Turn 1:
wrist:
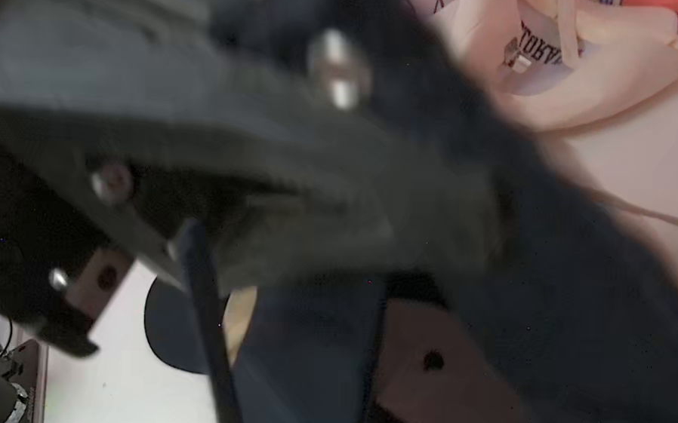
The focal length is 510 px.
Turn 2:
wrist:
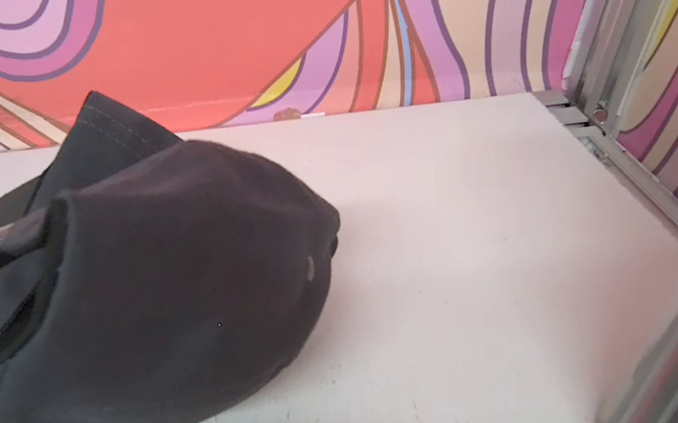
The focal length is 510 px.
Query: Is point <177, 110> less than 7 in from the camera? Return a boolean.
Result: false
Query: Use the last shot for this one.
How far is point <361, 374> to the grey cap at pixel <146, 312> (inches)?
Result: 5.3
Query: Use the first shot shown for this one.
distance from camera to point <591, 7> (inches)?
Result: 24.8
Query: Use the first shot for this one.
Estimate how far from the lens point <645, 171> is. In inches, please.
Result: 17.5
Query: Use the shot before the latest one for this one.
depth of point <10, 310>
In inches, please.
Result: 4.1
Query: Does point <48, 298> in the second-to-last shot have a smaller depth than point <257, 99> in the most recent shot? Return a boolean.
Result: true
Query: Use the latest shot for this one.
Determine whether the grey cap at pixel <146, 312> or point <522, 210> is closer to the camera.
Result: grey cap at pixel <146, 312>
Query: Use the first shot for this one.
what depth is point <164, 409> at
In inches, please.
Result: 16.6
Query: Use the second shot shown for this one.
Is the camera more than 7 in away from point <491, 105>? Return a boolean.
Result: true
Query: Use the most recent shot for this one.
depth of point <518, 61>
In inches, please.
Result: 18.1
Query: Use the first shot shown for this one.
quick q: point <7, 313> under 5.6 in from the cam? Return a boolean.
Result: true
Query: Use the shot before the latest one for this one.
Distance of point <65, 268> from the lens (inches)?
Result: 4.5
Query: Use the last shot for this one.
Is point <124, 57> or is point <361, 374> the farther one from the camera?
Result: point <124, 57>
